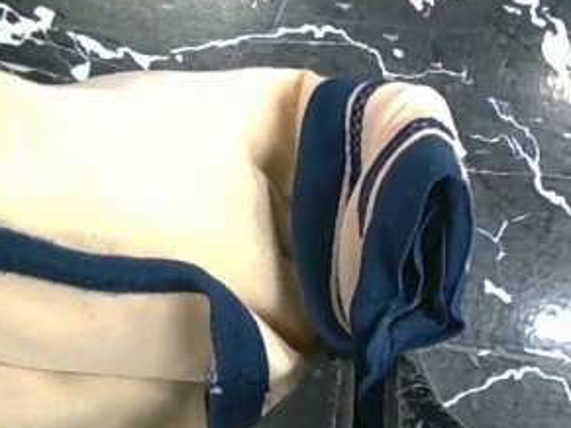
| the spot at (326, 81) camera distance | 13.5 cm |
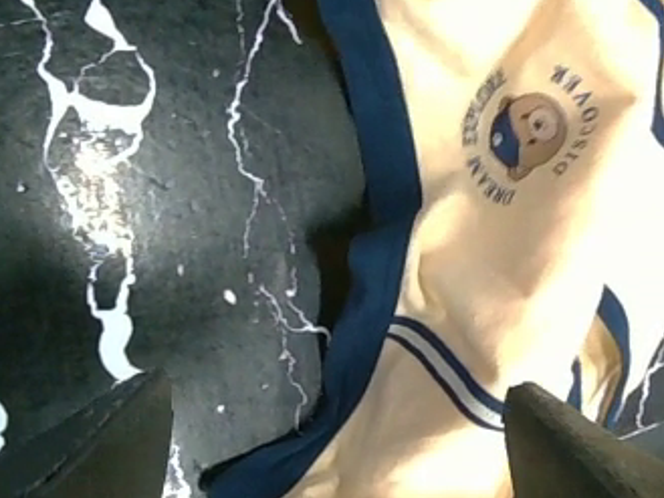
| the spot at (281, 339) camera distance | 21.5 cm |
